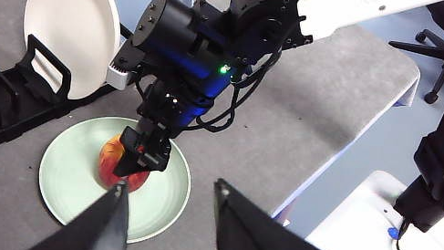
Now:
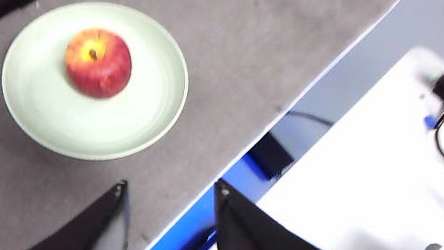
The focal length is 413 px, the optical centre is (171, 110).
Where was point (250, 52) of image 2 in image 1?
[241, 164]
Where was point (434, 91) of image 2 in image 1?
[394, 208]
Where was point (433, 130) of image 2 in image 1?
[395, 240]
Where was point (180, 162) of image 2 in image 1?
out of view
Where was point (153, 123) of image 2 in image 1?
[160, 217]
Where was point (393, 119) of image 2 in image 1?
[363, 228]
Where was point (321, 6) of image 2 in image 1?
[298, 132]
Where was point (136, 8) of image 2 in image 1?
hidden
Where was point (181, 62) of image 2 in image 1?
[185, 168]
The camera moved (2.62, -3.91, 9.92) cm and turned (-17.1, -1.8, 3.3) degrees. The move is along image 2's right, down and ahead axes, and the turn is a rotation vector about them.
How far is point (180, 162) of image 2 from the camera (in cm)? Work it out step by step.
Match in image 1: out of view, so can't triangulate
Depth ≈ 44.9 cm
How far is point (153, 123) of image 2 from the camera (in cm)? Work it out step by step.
Match in image 1: (160, 217)
Lens distortion: small
With the camera's turn undone = (160, 217) rotated by (17.1, 1.8, -3.3) degrees = (176, 92)
Shift in y = 92 - 123 = -31 px
Pixels from centre = 92 - 110 = -18 px
Depth = (focal length * move down - pixels from centre * move ahead) / shift = (413 * (-3.91) - (-18) * 9.92) / (-31) = (-1614.83 - (-178.56)) / (-31) = -1436.27 / (-31) = 46.3 cm
